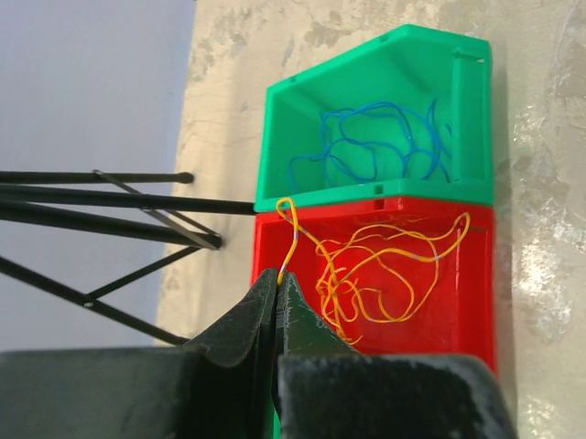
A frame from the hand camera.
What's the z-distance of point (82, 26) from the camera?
approximately 54.9 cm
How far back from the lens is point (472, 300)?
approximately 21.9 cm
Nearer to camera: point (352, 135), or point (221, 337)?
point (221, 337)
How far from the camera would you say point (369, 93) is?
approximately 30.9 cm
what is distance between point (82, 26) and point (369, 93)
approximately 50.3 cm
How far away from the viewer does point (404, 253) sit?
approximately 28.8 cm
